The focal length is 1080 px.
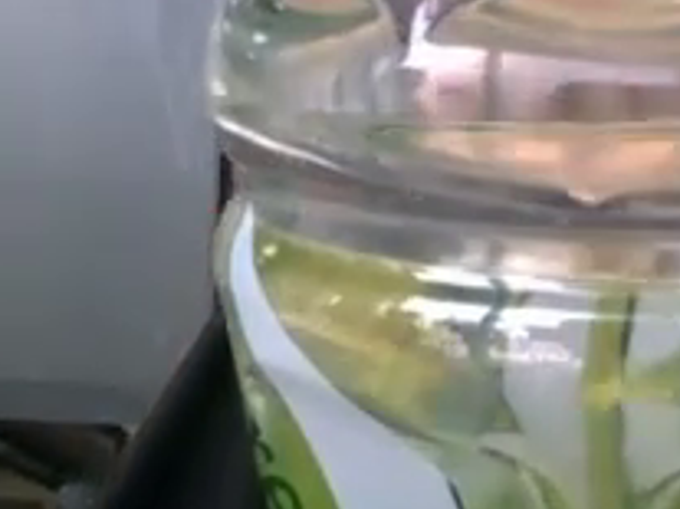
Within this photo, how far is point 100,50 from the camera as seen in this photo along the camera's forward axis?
45.9cm

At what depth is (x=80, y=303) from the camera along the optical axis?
1.494 ft

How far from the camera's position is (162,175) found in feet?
1.470

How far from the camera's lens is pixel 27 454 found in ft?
2.101

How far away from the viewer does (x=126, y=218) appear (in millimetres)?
452
